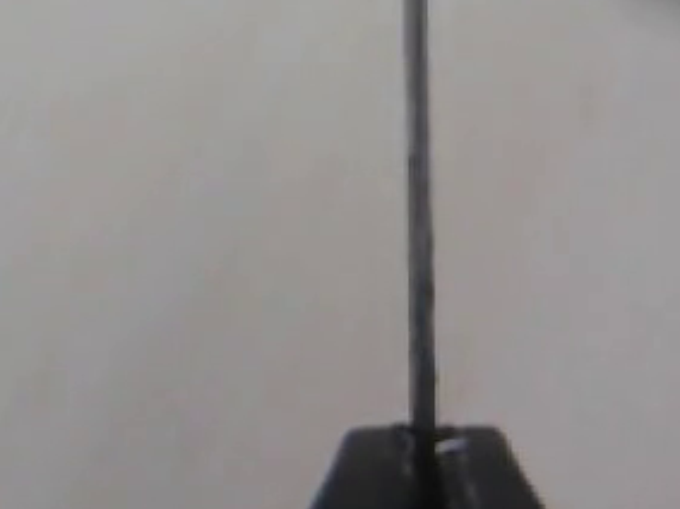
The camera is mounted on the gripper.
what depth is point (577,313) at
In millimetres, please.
226
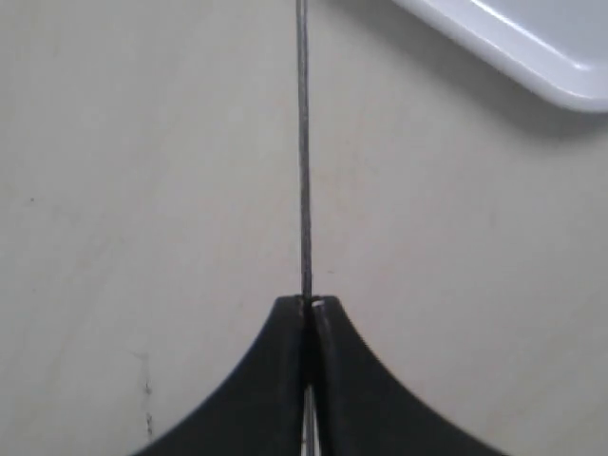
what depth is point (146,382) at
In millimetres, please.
280
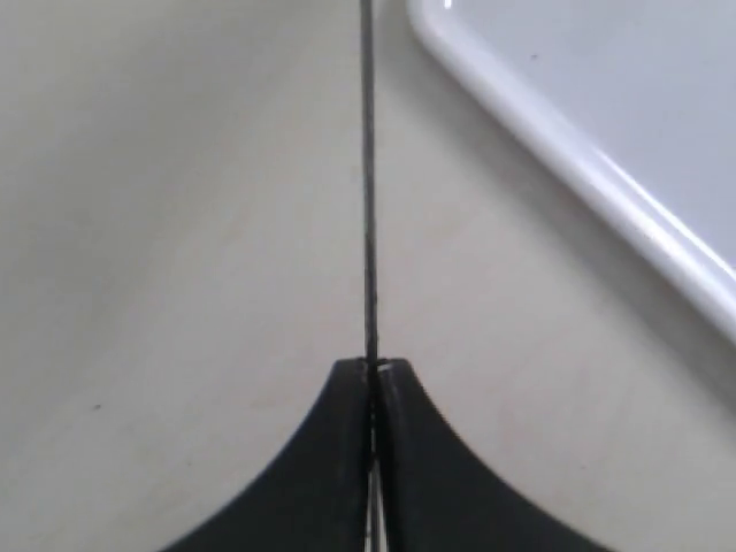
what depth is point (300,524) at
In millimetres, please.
63
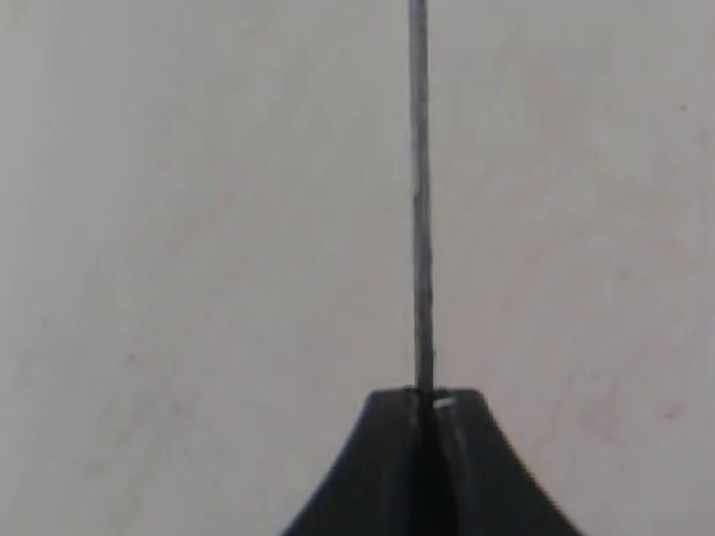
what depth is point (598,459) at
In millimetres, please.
185
